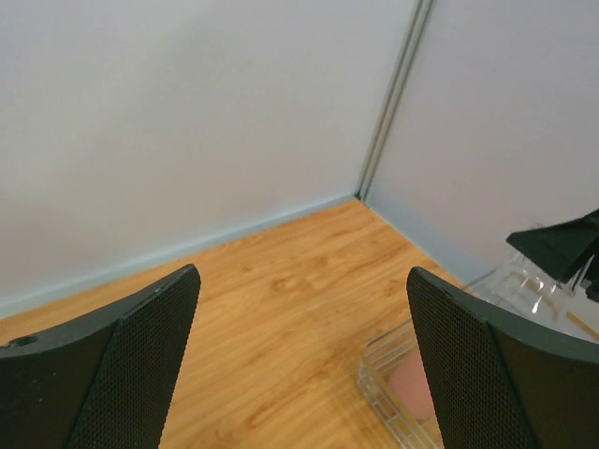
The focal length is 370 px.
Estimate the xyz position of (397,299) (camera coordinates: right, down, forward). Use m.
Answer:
(0.186, 0.147, 0.741)

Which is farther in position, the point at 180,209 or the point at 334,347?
the point at 180,209

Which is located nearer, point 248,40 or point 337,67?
point 248,40

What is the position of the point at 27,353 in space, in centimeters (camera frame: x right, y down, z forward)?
(-4.8, 2.2, 6.2)

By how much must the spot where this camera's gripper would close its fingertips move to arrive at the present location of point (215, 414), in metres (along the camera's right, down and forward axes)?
(-0.125, 0.243, 0.359)

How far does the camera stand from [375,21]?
71.2 cm

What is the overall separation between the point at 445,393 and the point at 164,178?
0.61 meters

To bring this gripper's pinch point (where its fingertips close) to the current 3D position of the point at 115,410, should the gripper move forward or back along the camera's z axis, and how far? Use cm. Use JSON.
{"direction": "back", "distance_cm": 6.4}

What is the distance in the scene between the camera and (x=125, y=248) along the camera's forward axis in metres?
0.67

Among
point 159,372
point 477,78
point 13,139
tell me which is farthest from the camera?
point 477,78

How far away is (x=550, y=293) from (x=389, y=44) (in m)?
0.62

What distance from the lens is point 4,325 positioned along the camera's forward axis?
0.55 metres

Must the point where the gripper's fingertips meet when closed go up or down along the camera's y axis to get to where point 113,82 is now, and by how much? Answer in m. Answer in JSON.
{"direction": "up", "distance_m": 0.217}

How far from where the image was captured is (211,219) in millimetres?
757

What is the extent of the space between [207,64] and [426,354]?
558 mm

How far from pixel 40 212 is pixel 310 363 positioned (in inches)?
18.62

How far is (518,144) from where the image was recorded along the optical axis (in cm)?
69.4

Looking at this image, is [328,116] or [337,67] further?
[328,116]

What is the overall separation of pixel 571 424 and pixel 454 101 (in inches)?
31.97

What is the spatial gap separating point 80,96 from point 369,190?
2.404 feet

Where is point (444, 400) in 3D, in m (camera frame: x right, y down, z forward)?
(0.042, 0.053, 0.111)

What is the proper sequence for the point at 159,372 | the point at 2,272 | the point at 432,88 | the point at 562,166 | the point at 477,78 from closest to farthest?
the point at 159,372 < the point at 2,272 < the point at 562,166 < the point at 477,78 < the point at 432,88

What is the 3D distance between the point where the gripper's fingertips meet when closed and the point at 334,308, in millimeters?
564

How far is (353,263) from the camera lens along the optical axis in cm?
80.1

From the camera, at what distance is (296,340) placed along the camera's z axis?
626 millimetres

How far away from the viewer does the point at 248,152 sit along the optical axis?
714mm

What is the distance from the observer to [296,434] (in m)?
0.51
